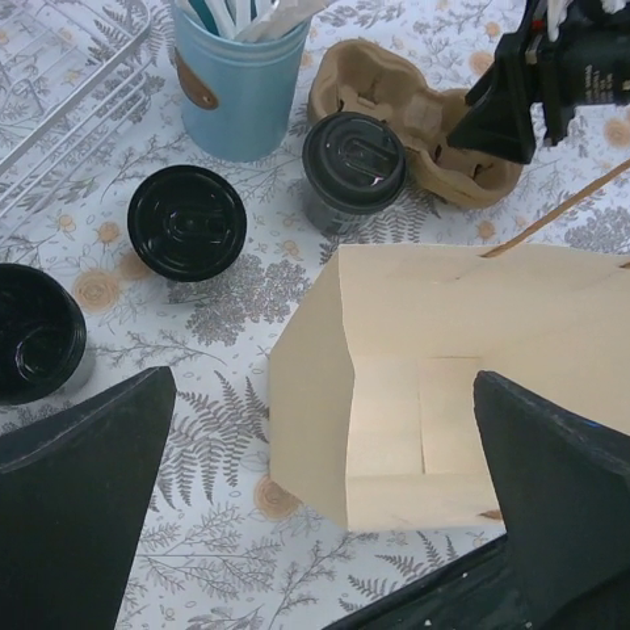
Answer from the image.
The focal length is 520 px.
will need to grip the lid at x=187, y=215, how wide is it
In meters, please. Approximately 0.090 m.
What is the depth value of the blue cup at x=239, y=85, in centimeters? Approximately 40.3 cm.
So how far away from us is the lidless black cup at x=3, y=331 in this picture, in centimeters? Approximately 37.5 cm.
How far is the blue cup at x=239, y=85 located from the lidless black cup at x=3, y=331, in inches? Approximately 10.2 in.
